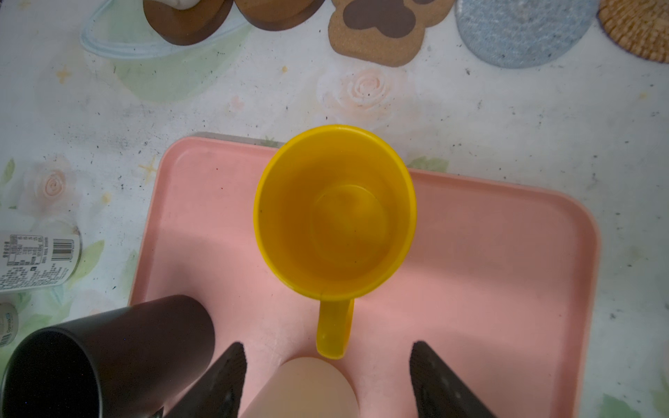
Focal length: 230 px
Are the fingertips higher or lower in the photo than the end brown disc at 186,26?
Lower
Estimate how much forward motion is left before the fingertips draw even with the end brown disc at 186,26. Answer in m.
About 0.256 metres
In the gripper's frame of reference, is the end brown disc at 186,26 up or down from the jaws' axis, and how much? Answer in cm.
Up 14.9 centimetres
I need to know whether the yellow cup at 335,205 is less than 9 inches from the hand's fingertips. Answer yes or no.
Yes
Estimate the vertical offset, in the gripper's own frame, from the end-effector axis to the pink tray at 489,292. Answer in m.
Down 0.043 metres
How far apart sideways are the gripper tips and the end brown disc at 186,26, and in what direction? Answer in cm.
Left 14.9 centimetres
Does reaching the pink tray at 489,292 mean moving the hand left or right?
Right
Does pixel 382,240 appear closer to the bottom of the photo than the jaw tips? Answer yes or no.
No
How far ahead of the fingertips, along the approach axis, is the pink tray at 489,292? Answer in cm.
About 7.9 centimetres
